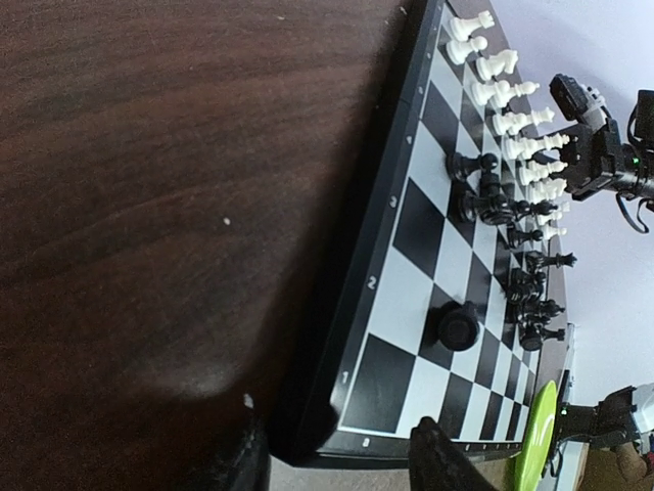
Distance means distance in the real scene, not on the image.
As the crow flies, the point at [277, 321] to the point at [588, 24] is 58.5 cm.
As the crow flies, the point at [151, 280] to the point at [137, 321] is 1.1 cm.
As the crow flies, the point at [315, 332] to the point at [174, 274] is 4.7 cm.
The estimated depth of the point at [137, 321] from the camera is 7.4 cm.
Checking the point at [151, 280] against the point at [588, 24], the one with less depth is the point at [151, 280].
